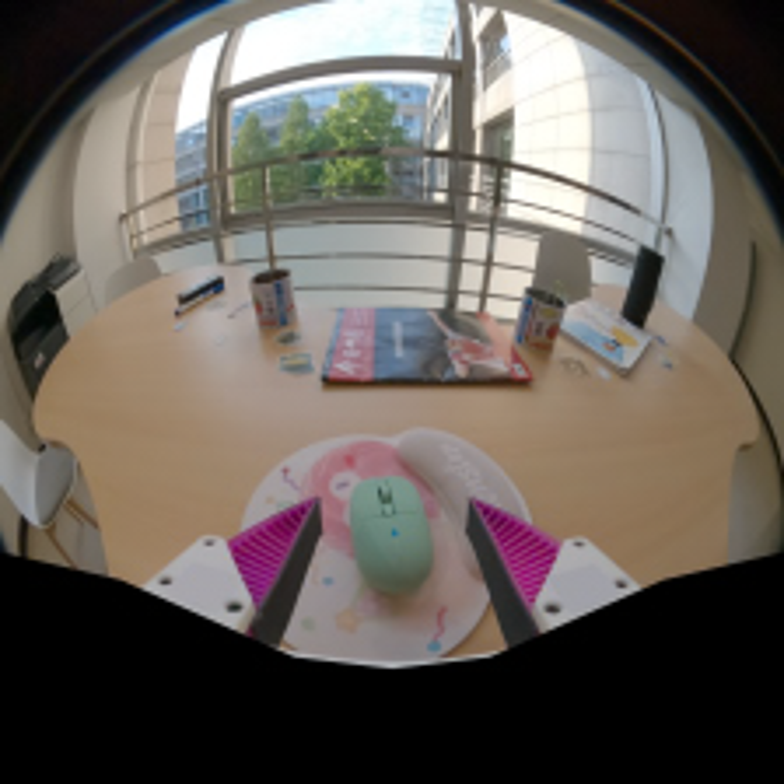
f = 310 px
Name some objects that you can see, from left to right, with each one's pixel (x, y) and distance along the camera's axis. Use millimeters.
1. pen cup: [271, 292]; 446 mm
2. magazine: [369, 344]; 440 mm
3. mint green computer mouse: [390, 530]; 198 mm
4. pen cup: [540, 313]; 413 mm
5. white chair: [561, 260]; 1201 mm
6. magazine: [603, 330]; 513 mm

